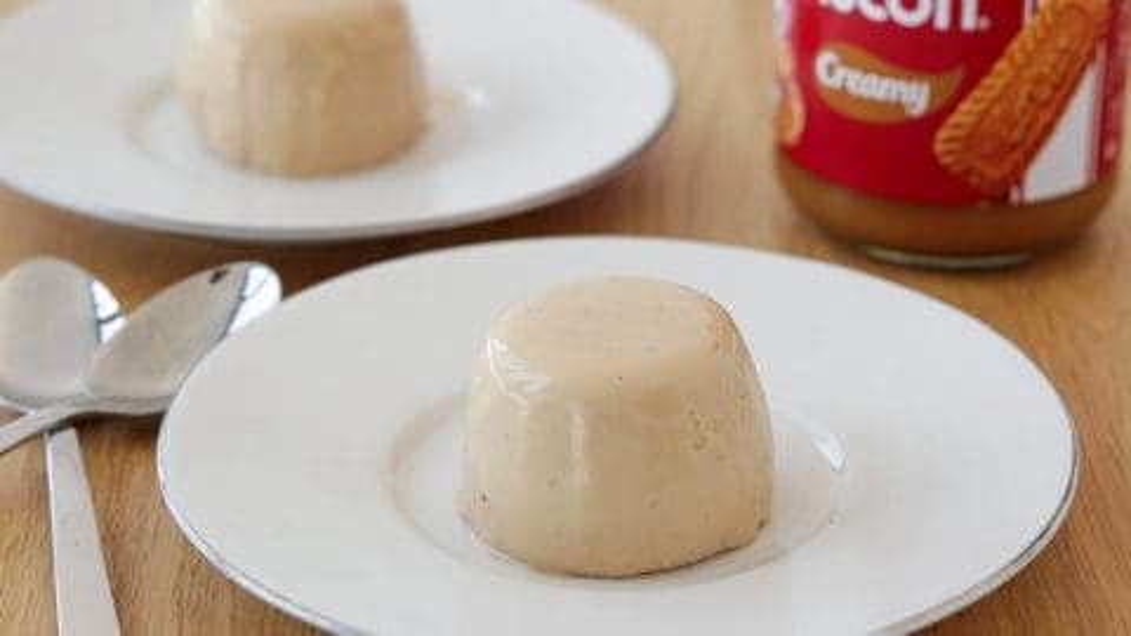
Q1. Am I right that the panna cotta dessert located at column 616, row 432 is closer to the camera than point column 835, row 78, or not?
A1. Yep.

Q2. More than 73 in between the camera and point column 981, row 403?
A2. Nope.

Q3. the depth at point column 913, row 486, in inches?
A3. Its depth is about 30.7 in.

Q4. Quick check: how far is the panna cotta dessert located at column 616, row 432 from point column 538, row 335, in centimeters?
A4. I get 3.2 cm.

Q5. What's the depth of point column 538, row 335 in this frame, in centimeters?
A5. It's about 76.9 cm away.

